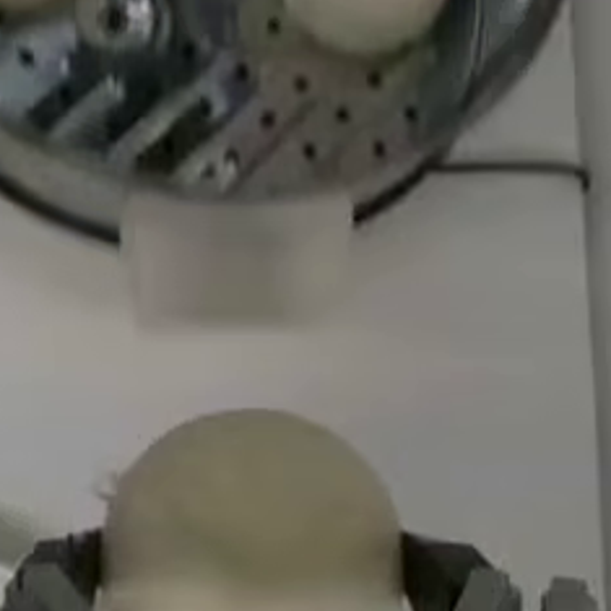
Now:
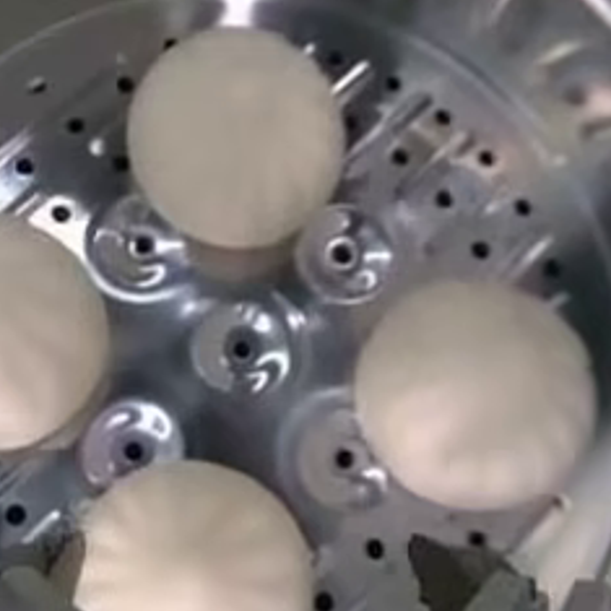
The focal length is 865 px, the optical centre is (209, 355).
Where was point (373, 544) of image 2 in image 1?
[299, 80]
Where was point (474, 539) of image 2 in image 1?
[373, 79]
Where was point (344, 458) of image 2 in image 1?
[274, 25]
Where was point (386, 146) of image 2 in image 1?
out of view
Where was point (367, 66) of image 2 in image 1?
out of view
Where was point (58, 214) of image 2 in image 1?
out of view
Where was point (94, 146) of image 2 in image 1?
out of view
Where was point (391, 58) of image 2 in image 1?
out of view
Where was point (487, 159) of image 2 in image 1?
out of view
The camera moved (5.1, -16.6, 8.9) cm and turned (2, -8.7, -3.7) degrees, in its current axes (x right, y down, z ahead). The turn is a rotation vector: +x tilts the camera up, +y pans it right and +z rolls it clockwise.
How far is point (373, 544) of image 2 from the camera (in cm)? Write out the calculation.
In image 1: (299, 80)
Lens distortion: small
With the camera's turn undone = (299, 80) rotated by (-2, 8.7, 3.7) degrees = (450, 116)
Parallax in y = 116 − 544 = -428 px
Pixels from centre = 116 − 355 = -239 px
Depth = (focal length × move down − pixels from centre × move ahead) / parallax = (865 × (-16.6) − (-239) × 8.9) / (-428) = (-14359 − (-2127.1)) / (-428) = -12231.9 / (-428) = 28.6 cm
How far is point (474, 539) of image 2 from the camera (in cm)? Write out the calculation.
In image 1: (373, 79)
Lens distortion: small
With the camera's turn undone = (373, 79) rotated by (-2, 8.7, 3.7) degrees = (529, 117)
Parallax in y = 117 − 539 = -422 px
Pixels from centre = 117 − 355 = -238 px
Depth = (focal length × move down − pixels from centre × move ahead) / parallax = (865 × (-16.6) − (-238) × 8.9) / (-422) = (-14359 − (-2118.2)) / (-422) = -12240.8 / (-422) = 29.0 cm
